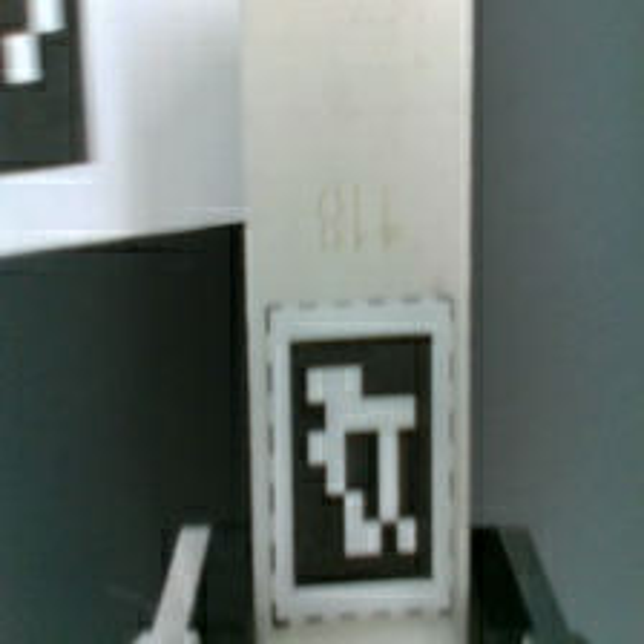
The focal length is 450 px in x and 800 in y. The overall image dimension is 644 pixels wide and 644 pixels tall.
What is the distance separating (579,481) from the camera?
0.144 metres

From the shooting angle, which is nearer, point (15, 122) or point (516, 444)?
point (15, 122)

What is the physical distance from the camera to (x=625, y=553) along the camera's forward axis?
0.148 m

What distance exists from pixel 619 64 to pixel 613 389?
0.055 meters

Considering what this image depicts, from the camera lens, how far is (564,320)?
0.139 meters

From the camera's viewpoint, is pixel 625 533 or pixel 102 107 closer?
pixel 102 107

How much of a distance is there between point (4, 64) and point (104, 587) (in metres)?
0.087

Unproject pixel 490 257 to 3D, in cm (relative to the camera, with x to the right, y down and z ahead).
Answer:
(4.9, -1.0, 13.5)

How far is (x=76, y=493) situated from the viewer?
135 mm

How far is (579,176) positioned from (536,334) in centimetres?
2.9

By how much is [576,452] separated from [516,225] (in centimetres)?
4.6

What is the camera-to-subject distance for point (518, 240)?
13.5 cm

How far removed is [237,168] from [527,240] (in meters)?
0.086

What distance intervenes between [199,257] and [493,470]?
0.096 meters

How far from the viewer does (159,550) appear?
138 millimetres

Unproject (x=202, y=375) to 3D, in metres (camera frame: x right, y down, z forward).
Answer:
(-0.037, 0.010, 0.134)

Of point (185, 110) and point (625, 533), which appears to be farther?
point (625, 533)

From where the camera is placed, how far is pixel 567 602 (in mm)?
148

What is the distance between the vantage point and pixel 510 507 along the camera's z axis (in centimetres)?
14.3

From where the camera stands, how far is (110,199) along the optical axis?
0.125 meters

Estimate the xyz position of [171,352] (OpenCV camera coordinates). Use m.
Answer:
(-0.045, 0.006, 0.132)
